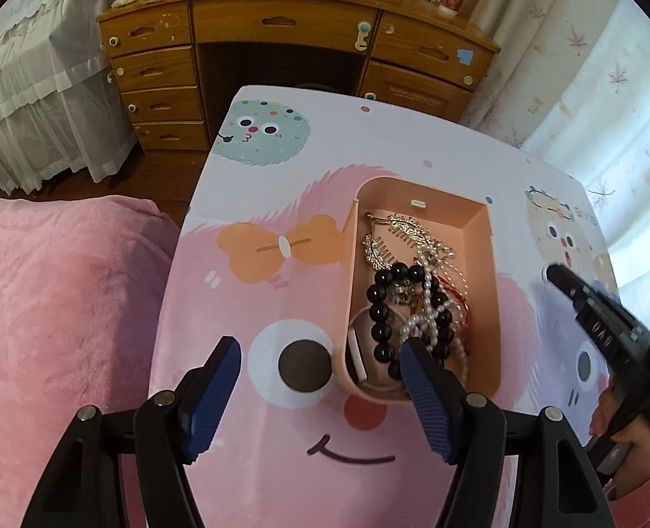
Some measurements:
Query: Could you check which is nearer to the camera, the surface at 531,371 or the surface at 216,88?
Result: the surface at 531,371
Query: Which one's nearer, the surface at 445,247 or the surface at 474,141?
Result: the surface at 445,247
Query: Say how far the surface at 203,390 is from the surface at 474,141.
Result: 449 mm
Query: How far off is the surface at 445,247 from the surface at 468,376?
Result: 125 mm
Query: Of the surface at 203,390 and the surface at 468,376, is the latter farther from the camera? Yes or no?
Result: yes
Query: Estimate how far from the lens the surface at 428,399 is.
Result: 81 mm
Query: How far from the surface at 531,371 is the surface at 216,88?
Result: 1120 mm
